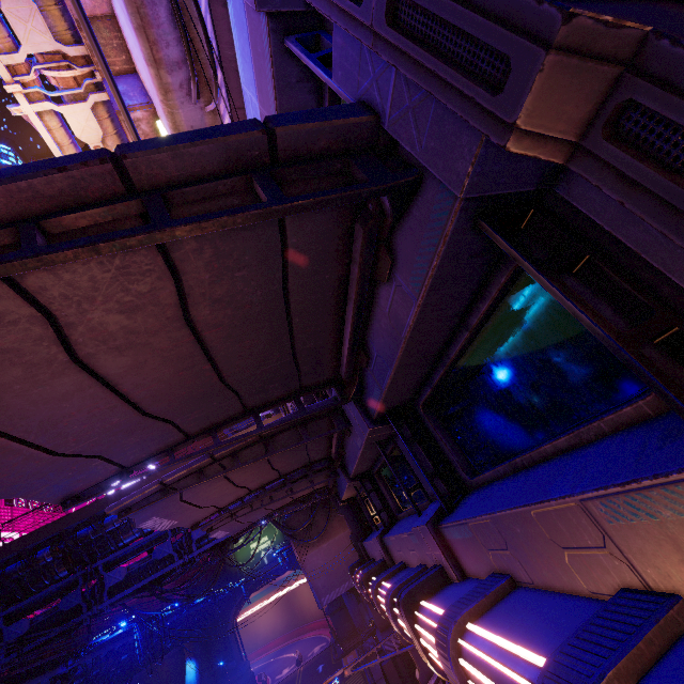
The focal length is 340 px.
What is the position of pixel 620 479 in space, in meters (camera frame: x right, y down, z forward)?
(1.51, 0.74, 1.85)

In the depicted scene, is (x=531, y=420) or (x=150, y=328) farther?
(x=531, y=420)

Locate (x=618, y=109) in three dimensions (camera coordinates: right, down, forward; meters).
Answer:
(0.90, -0.76, 1.11)

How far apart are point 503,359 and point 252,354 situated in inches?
103

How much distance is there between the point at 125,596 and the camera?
20156mm

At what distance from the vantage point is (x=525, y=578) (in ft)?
10.2

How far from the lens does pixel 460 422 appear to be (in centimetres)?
448

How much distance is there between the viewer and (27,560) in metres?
18.9

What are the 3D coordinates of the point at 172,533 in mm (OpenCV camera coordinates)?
(-10479, 11867, 21156)

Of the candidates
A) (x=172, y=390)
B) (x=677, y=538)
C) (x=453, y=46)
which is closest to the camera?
(x=453, y=46)

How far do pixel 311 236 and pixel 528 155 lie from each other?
178 centimetres

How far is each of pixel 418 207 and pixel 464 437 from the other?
3.25 metres

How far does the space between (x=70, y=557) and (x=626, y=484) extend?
28210mm

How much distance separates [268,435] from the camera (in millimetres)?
6281

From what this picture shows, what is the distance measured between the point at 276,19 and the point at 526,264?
3.48 m

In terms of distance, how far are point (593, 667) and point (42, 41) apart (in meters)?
14.5

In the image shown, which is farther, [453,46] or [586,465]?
[586,465]

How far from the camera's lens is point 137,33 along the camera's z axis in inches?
173

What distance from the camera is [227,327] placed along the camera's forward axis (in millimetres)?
3295

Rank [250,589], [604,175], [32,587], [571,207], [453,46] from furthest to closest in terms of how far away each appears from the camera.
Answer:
[250,589], [32,587], [571,207], [453,46], [604,175]

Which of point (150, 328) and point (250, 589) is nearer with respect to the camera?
point (150, 328)

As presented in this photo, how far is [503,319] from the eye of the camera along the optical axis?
10.1 ft

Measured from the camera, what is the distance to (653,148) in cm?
110
